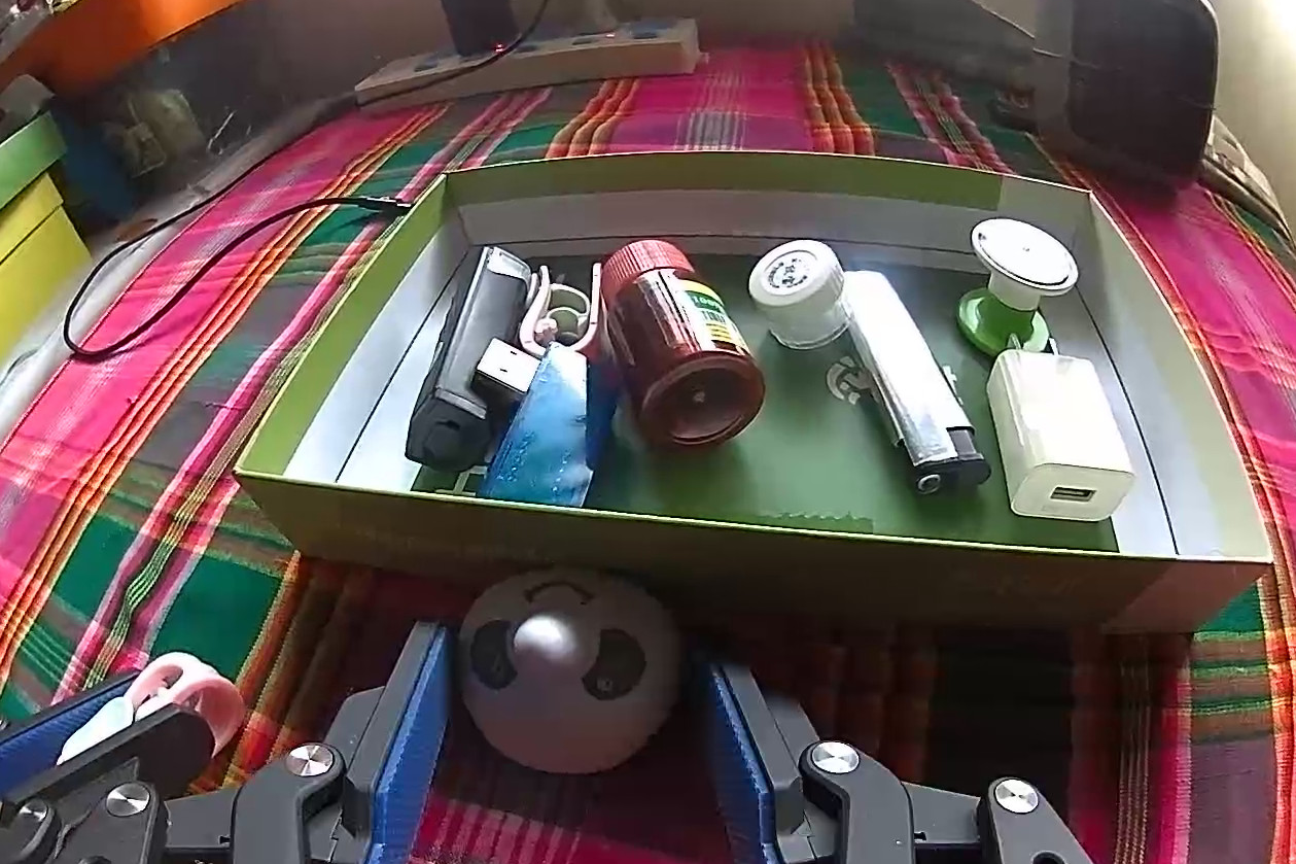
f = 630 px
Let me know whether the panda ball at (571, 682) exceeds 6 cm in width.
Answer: no
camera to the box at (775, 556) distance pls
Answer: 11 cm
